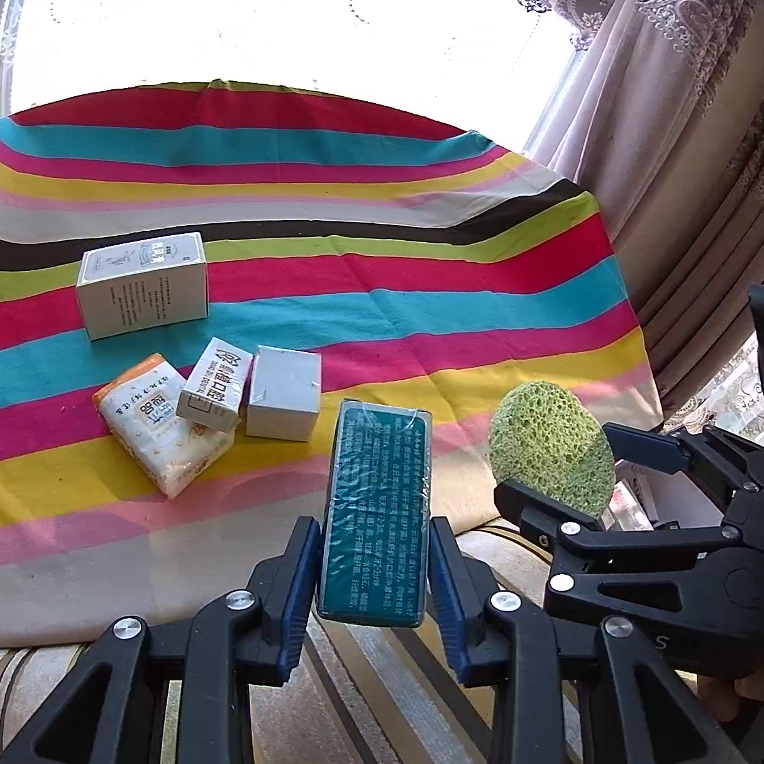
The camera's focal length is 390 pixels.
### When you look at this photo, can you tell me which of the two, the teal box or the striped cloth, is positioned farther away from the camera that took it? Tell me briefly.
I'd go with the striped cloth.

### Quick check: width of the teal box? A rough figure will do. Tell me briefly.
I'd say 30 mm.

